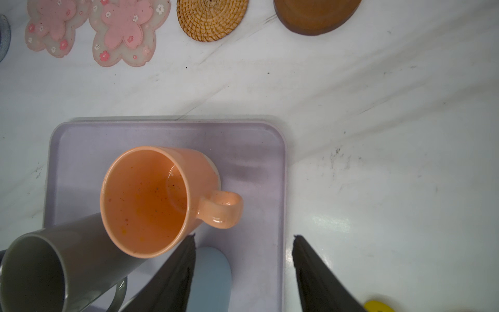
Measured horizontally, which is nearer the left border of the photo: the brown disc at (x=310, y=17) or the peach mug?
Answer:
the peach mug
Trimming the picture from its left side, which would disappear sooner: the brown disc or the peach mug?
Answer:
the peach mug
